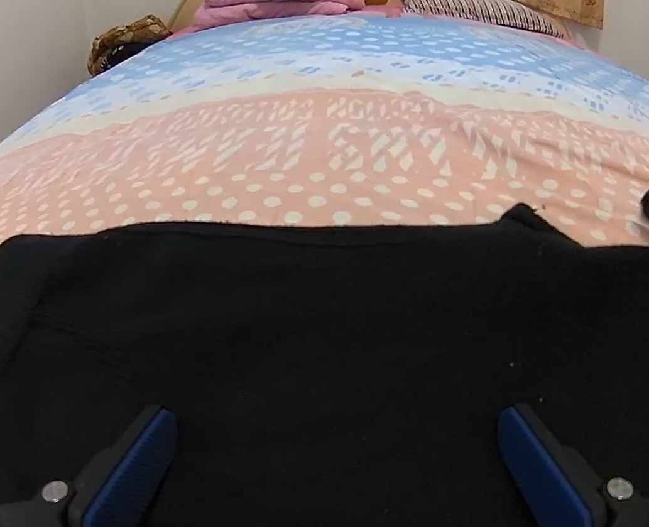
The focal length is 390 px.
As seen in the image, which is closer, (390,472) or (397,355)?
(390,472)

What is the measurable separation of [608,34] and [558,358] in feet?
7.179

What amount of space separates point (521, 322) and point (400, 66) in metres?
0.419

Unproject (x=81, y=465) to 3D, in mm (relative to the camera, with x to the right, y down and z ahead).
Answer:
(-73, 57, 85)

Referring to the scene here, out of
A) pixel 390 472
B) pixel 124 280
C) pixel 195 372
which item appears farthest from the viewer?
pixel 124 280

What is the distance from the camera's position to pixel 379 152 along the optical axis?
0.248 metres

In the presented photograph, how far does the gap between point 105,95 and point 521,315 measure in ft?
2.015

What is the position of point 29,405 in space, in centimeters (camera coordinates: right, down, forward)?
(-10.2, 4.5, 9.6)

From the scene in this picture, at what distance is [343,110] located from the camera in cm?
30.9

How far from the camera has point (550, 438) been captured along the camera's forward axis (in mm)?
76

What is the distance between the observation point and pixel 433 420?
0.096 metres

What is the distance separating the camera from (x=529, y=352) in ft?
0.349

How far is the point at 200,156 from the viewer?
0.855 ft

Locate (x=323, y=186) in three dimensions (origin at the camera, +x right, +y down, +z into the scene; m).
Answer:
(-0.001, -0.044, 0.216)

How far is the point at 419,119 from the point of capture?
0.291 metres

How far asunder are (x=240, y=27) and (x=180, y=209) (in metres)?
1.044

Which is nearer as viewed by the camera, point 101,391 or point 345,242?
point 101,391

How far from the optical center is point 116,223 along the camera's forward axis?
201mm

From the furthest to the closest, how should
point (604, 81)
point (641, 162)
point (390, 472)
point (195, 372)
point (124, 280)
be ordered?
1. point (604, 81)
2. point (641, 162)
3. point (124, 280)
4. point (195, 372)
5. point (390, 472)

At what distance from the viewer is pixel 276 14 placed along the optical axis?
1083mm

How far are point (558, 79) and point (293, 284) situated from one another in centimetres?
57.4

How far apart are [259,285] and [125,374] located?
54mm

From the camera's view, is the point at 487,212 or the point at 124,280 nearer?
the point at 124,280
